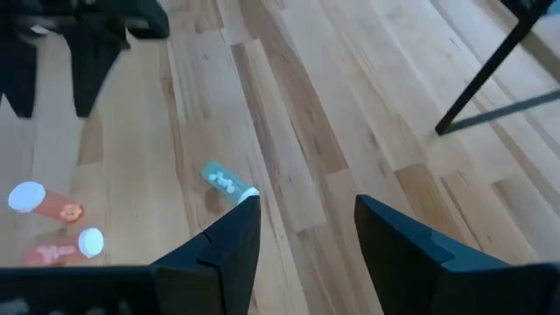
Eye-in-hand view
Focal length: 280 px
Operator: Which way does the orange-pink bottle at (79, 248) have to go in the picture to reach the cap at (26, 197)? Up or down?
Robot: Up
Operator: If we want the gripper closer to the orange-pink bottle at (79, 248), do we nudge it right or left?
Robot: Left
Operator: Should the robot move its gripper left or right to get away from the cap at (26, 197)?
Robot: Right
